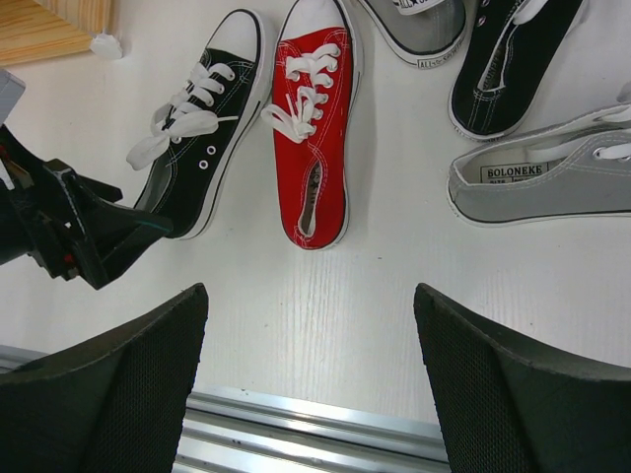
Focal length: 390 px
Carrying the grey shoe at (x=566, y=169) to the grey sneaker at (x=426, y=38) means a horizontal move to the left in the frame.
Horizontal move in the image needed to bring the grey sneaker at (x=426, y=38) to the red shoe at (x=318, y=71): left.
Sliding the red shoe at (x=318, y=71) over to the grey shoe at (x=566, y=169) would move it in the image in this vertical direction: down.
